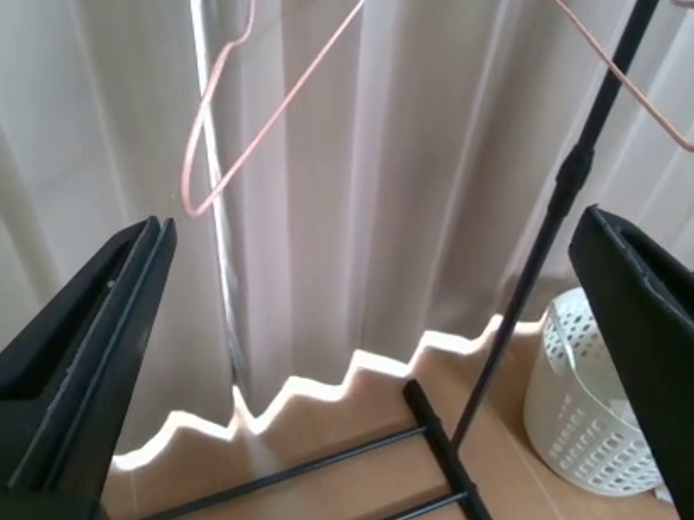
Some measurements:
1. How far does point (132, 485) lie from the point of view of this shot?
roughly 1167 mm
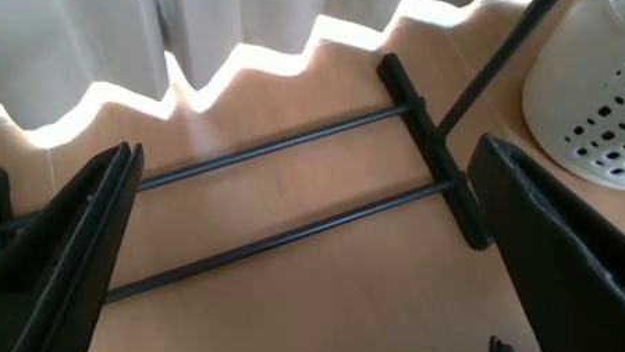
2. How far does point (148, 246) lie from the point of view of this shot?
roughly 726 mm
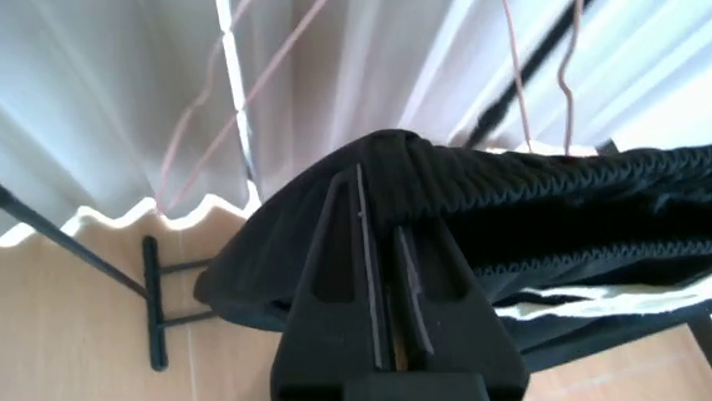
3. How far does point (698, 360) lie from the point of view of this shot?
roughly 1442 mm
